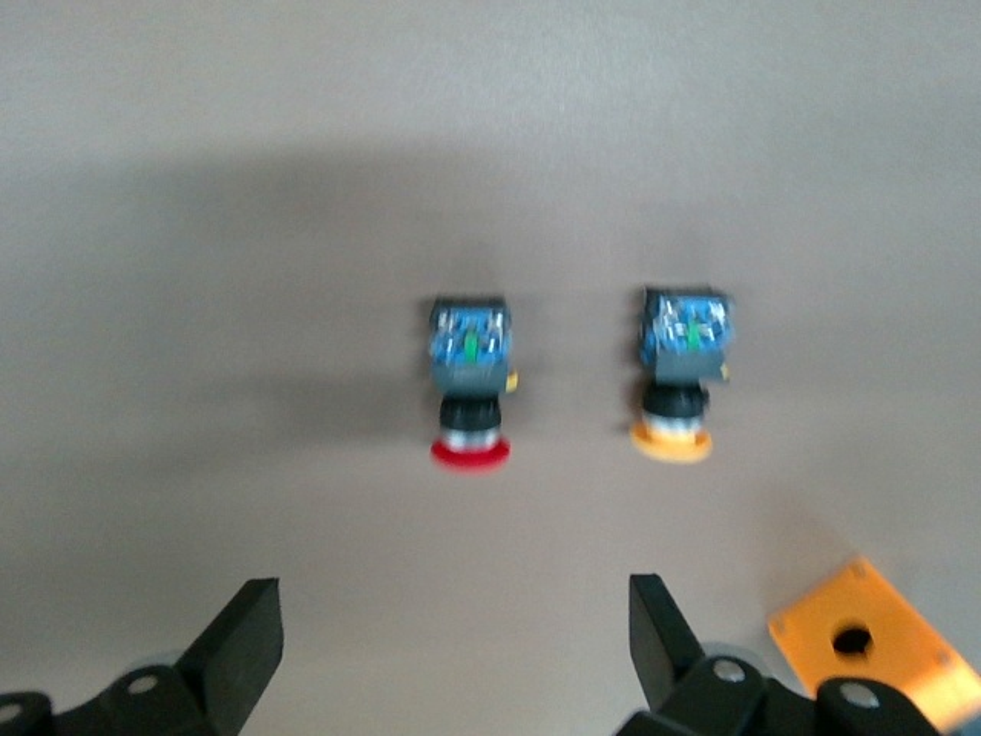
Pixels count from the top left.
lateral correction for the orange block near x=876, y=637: right
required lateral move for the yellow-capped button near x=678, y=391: right
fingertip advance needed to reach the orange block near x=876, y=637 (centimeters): 13.6
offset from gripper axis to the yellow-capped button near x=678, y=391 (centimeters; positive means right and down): [9.7, -3.7]
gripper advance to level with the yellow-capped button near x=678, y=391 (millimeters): 114
